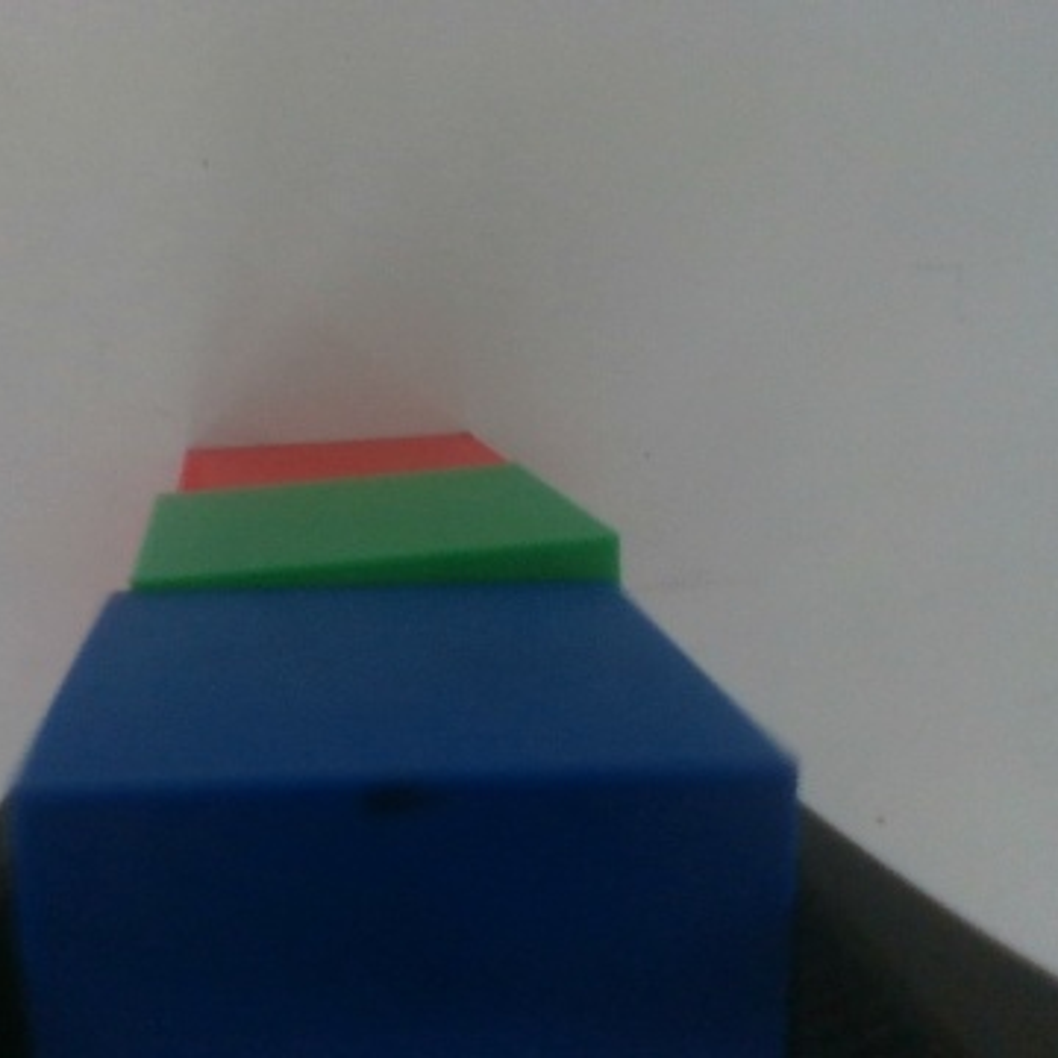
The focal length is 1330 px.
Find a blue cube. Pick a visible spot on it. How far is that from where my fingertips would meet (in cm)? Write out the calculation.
Where the fingertips would meet: pixel (408, 856), depth ≈ 11.9 cm
Blue cube: pixel (407, 806), depth ≈ 9.9 cm
Ahead = object depth - fingertip depth = 9.9 - 11.9 = -2.0 cm
Right of the fingertips ≈ -0.1 cm
Down from the fingertips ≈ -0.8 cm
Distance = √(ahead² + right² + down²) = √((-2.0)² + (-0.1)² + (-0.8)²) = 2.2 cm
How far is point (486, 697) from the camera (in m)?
0.118
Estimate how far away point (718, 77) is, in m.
0.228
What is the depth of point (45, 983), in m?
0.097
